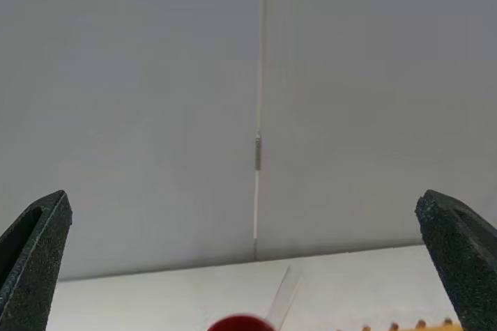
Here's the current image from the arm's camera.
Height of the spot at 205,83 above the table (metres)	0.275
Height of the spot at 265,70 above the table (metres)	0.284
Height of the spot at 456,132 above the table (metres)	0.184
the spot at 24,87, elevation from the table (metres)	0.293
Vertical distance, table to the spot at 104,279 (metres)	0.000
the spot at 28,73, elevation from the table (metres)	0.307
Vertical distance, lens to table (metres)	0.500
